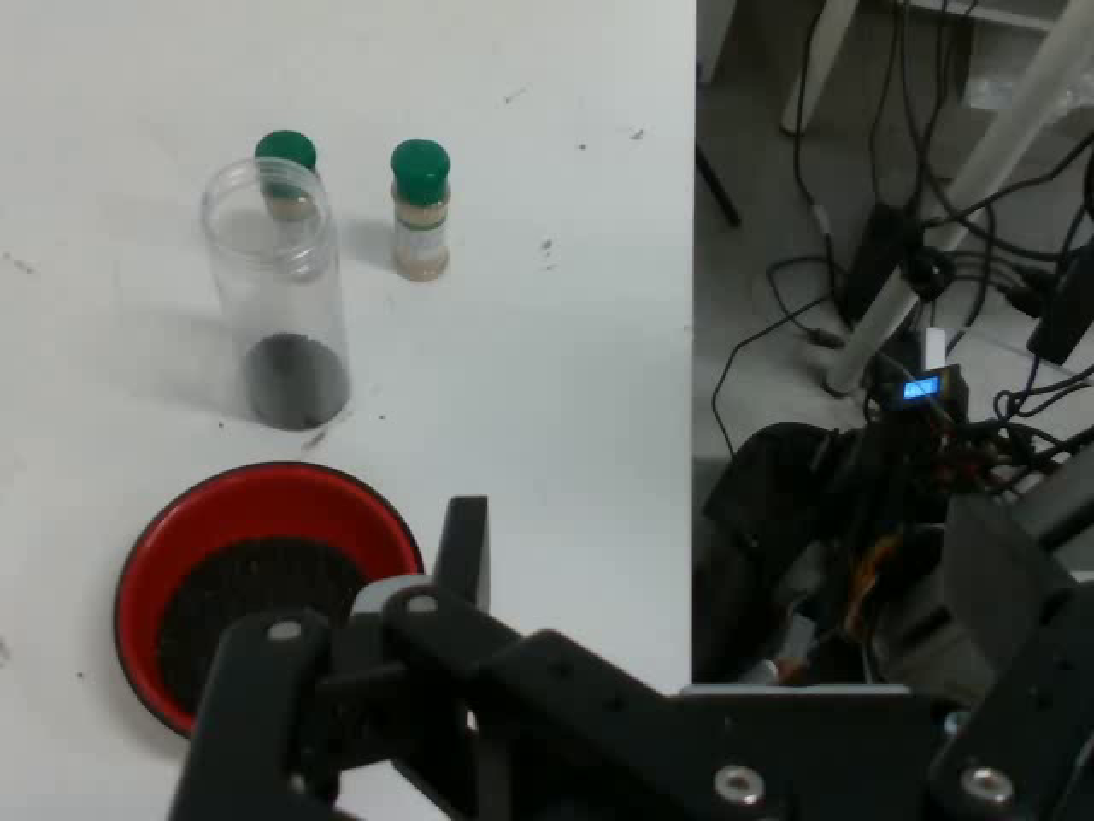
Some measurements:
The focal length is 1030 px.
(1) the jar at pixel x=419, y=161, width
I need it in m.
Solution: 0.032 metres
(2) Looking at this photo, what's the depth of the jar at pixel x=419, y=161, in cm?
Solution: 63.0 centimetres
